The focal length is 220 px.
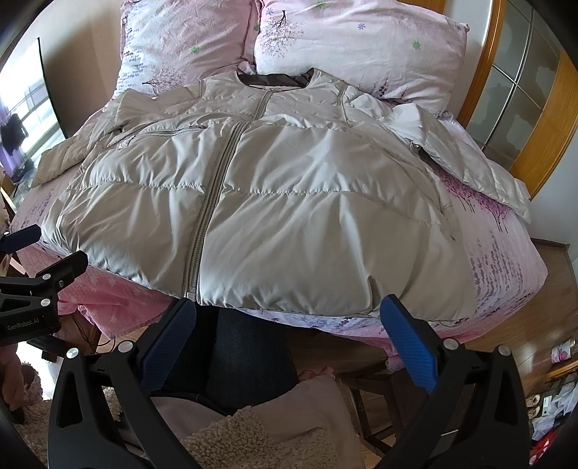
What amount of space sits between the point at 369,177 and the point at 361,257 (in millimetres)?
66

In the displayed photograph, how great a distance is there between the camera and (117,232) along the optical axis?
0.460ft

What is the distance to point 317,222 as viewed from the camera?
0.142 m

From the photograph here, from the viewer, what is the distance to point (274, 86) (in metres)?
0.380

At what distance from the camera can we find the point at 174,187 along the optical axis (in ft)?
0.566

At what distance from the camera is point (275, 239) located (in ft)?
0.452

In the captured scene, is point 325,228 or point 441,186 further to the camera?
point 441,186

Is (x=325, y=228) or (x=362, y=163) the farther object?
(x=362, y=163)

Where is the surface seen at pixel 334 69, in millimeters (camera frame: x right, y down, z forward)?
(101, -355, 370)

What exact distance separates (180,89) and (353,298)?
0.537m

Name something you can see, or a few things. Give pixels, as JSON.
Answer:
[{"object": "wooden-framed glass door", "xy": [523, 101]}]

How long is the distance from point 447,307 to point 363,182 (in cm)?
11.7

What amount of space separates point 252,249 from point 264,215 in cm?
2.7

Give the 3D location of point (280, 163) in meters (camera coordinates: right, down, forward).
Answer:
(-0.006, -0.059, 0.177)

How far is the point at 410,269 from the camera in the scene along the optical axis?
5.33 inches

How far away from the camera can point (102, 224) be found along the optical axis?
142 mm

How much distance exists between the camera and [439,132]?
0.237 m

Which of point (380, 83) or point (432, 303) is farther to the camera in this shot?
point (380, 83)
